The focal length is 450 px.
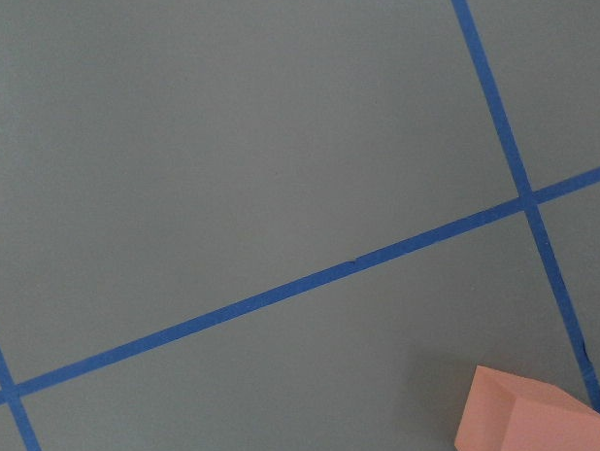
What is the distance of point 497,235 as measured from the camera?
32.8 centimetres

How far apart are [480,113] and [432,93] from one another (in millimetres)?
37

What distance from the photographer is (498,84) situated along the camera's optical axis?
0.324 meters

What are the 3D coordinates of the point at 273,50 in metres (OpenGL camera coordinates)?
(-0.019, 0.124, -0.321)

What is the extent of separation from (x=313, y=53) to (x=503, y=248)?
0.196 m

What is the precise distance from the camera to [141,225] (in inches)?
12.78

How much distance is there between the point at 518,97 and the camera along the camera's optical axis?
32.4cm

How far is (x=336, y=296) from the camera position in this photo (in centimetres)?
32.8

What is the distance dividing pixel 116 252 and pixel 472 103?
27.7cm

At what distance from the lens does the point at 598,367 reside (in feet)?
1.090

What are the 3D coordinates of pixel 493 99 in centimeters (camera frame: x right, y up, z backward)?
(13.9, 9.0, -32.4)

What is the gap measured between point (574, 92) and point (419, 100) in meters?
0.112

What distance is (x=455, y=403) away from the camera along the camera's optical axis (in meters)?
0.332

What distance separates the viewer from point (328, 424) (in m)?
0.332

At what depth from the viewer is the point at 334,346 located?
330 mm

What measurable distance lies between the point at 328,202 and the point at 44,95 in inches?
8.53

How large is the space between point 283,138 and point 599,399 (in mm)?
304

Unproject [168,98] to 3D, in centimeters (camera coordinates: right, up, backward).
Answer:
(-9.4, 9.0, -32.1)
